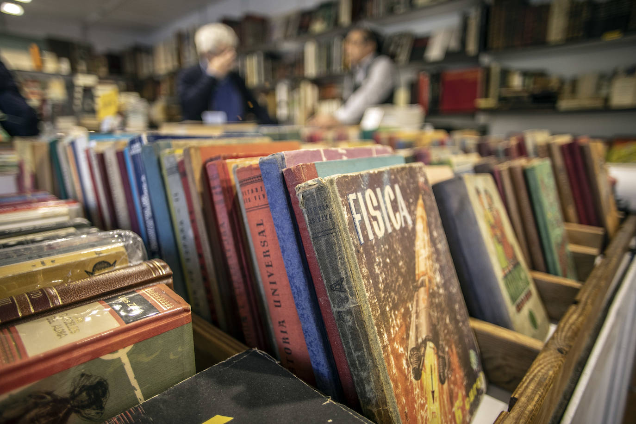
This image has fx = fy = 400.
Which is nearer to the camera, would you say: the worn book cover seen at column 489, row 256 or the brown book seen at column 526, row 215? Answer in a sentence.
The nearer to the camera, of the worn book cover seen at column 489, row 256 and the brown book seen at column 526, row 215, is the worn book cover.

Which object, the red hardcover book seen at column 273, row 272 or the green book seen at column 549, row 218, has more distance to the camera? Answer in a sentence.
When the red hardcover book seen at column 273, row 272 and the green book seen at column 549, row 218 are compared by camera distance, the farther is the green book.

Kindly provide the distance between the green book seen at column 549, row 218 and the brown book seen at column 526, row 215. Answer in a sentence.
In the real scene, the green book seen at column 549, row 218 and the brown book seen at column 526, row 215 are separated by 4.1 centimetres, point to point.

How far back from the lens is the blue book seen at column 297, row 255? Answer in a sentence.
Relative to the camera, the blue book seen at column 297, row 255 sits at a depth of 32.7 centimetres.

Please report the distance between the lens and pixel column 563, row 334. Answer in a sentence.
The distance between the lens and pixel column 563, row 334 is 39.7 centimetres.

